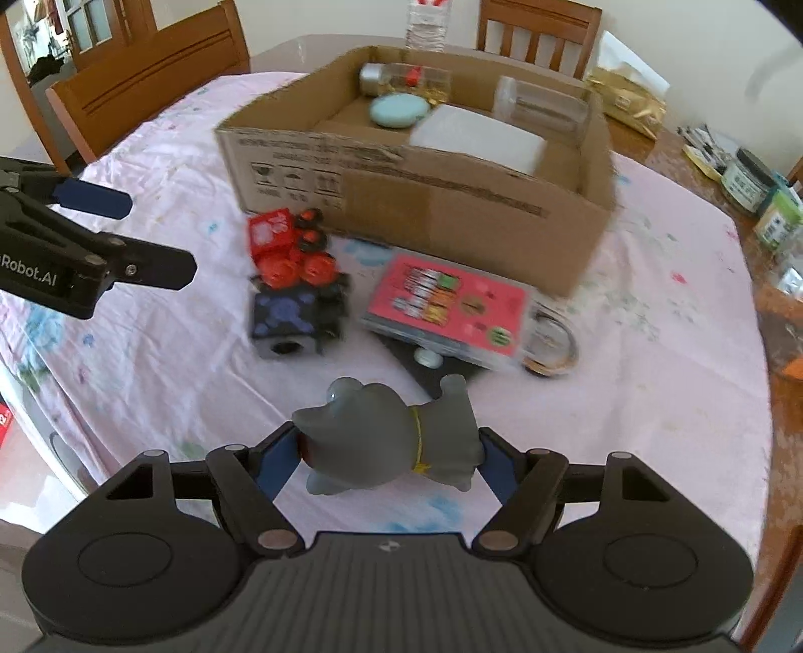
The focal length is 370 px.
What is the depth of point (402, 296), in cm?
19.6
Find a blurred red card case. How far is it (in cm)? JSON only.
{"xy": [447, 307], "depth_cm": 19.2}
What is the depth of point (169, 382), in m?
0.190
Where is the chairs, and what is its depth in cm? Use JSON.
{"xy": [151, 76], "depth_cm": 40.7}
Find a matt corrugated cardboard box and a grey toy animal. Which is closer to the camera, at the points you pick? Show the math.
Matt corrugated cardboard box: at (427, 201), depth ≈ 19.4 cm
Grey toy animal: at (389, 437), depth ≈ 11.8 cm
Compare the depths: 11.8 < 19.4
Closer: grey toy animal
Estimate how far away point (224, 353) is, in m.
0.201
